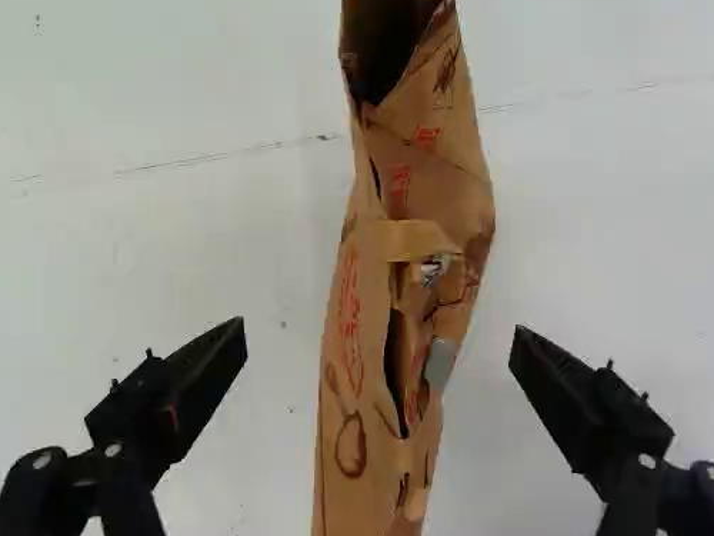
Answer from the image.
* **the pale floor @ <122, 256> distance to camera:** 607 mm.
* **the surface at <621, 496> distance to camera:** 90 mm.
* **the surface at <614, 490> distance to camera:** 93 mm.
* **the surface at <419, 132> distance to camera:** 195 mm.
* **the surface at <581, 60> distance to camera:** 431 mm.
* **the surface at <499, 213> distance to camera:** 474 mm.
